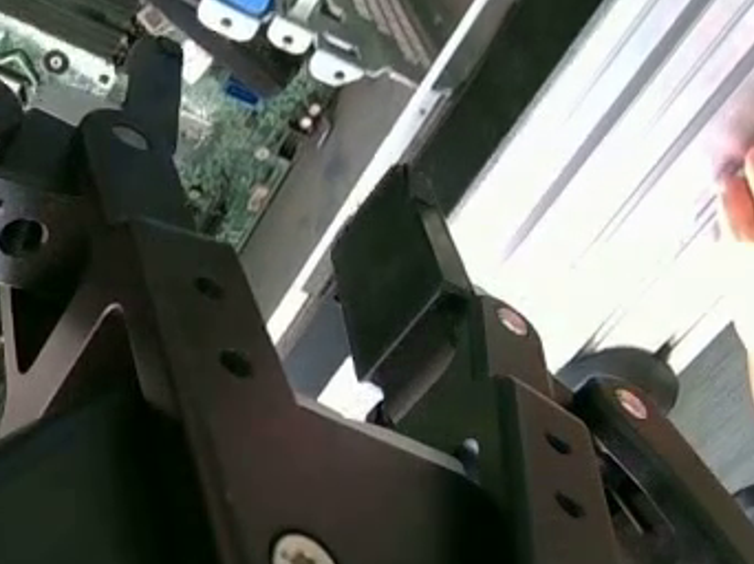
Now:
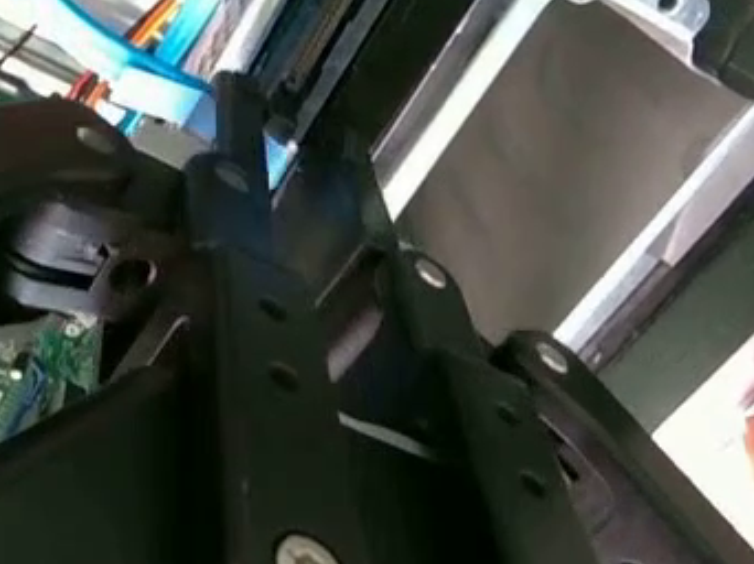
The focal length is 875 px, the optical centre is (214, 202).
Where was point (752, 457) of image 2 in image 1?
[729, 210]
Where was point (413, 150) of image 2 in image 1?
out of view
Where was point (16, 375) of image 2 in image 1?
hidden
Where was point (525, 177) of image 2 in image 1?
out of view
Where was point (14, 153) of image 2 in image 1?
on the gripper
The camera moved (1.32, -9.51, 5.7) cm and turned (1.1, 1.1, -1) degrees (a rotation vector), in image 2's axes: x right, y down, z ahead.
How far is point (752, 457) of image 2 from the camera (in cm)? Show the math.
Match in image 1: (729, 210)
Lens distortion: too large to triangulate
Depth by eye ≈ 37.7 cm
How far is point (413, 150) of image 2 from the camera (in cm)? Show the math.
Match in image 1: out of view, so can't triangulate
Depth by eye ≈ 16.2 cm
